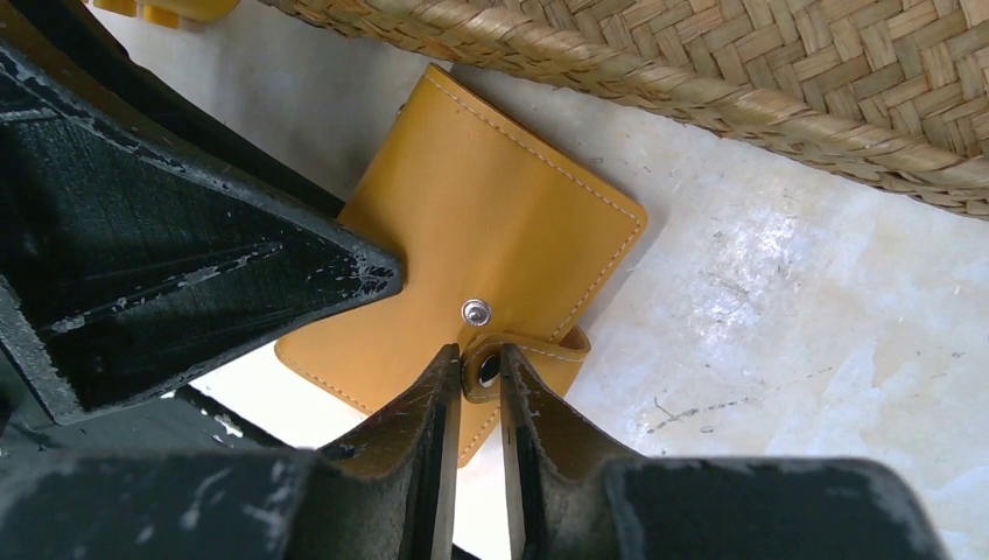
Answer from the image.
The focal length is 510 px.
1. Gripper aimed at the tan-orange card holder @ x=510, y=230, within 1.4 centimetres?
No.
2. How far to go forward till I'm level with the tan-orange card holder? Roughly is fine.
About 2 centimetres.
